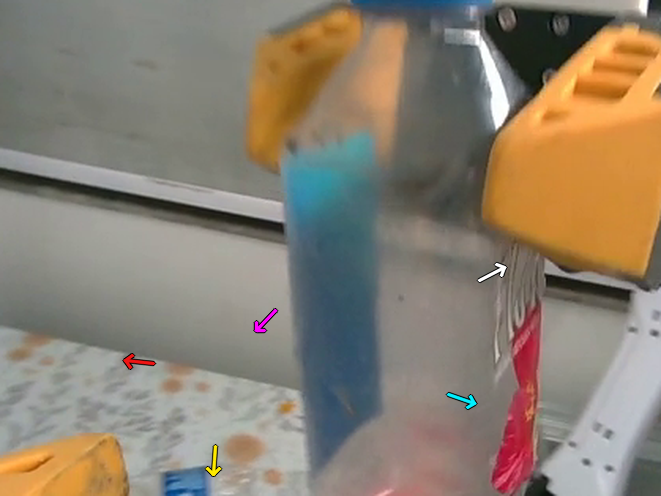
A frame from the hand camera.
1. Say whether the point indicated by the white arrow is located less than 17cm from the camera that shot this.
Yes
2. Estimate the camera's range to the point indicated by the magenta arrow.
~95.5cm
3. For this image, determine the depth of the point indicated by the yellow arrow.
~68.6cm
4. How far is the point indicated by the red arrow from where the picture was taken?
~84.5cm
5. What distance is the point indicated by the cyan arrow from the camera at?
~13.2cm
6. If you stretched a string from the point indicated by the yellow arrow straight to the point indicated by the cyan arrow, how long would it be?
~61.3cm
